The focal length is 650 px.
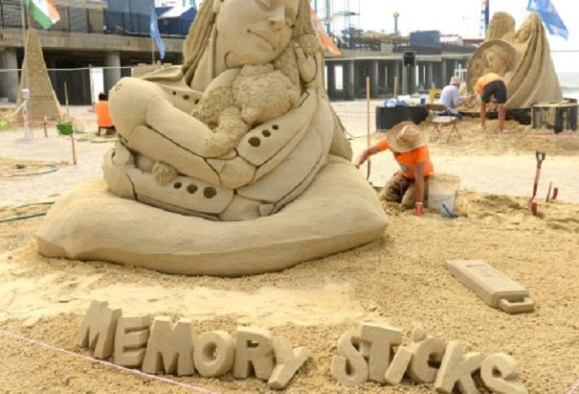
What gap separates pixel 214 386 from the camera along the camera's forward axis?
112 inches

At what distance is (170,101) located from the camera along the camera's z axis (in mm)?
4594

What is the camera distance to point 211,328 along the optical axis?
129 inches

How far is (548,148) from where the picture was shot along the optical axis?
1029 cm

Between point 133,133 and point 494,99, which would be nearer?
point 133,133

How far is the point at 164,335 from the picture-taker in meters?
2.95

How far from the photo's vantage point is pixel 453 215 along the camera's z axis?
5800mm

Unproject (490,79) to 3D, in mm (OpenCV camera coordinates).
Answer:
(3589, -2101, 11440)

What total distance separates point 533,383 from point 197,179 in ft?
8.03

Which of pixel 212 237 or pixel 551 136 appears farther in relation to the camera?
pixel 551 136

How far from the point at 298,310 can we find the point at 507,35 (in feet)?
37.1

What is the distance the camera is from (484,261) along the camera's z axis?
4.41m

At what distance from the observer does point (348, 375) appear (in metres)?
2.86

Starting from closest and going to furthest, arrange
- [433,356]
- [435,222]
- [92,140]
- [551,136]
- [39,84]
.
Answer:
[433,356], [435,222], [551,136], [92,140], [39,84]

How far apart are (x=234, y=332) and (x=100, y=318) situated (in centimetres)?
64

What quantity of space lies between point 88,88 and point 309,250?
28548 millimetres

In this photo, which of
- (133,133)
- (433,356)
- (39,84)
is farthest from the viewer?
(39,84)

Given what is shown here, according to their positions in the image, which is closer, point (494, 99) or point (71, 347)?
point (71, 347)

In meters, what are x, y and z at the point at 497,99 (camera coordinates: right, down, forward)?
(3.67, -1.73, 11.34)

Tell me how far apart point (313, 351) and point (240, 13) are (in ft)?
7.72

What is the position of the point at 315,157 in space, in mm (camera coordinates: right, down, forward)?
(184, -279, 4600)

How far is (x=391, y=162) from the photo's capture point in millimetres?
10082

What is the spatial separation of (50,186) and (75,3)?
22762mm
